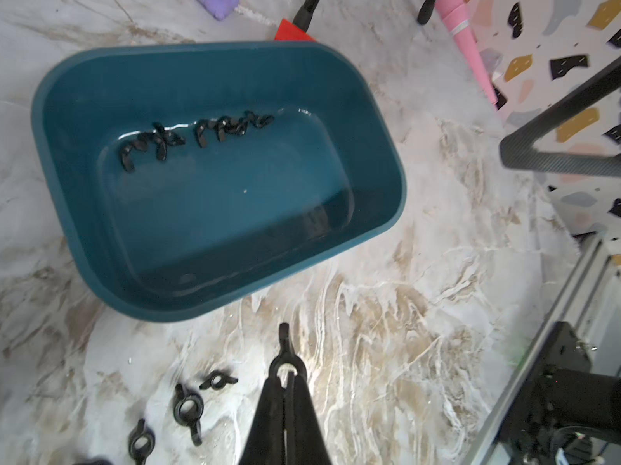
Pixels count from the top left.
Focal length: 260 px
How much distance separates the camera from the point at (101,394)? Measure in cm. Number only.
15.7
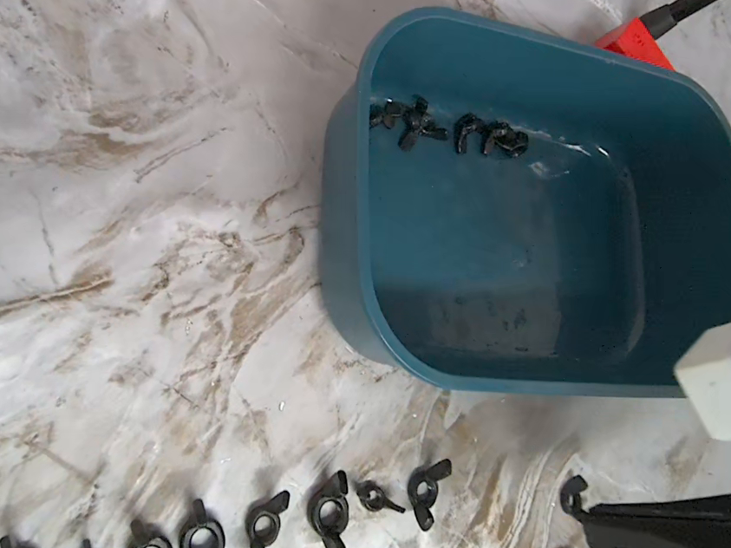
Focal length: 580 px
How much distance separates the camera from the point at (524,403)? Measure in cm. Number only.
35.5
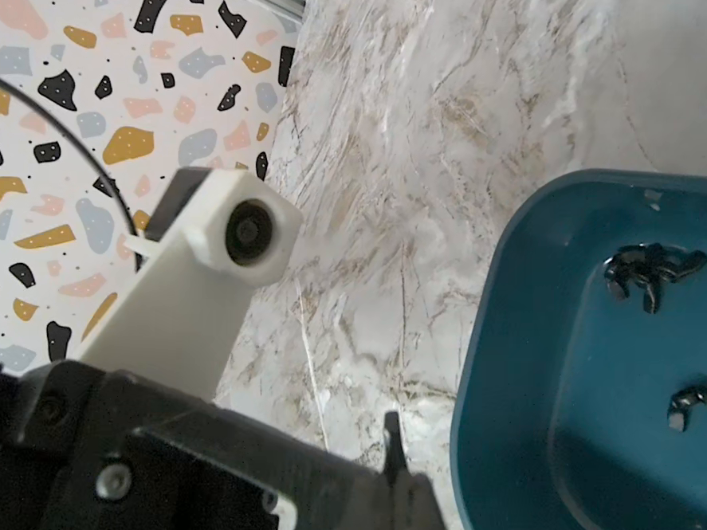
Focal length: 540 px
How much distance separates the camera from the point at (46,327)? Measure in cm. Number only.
67.0
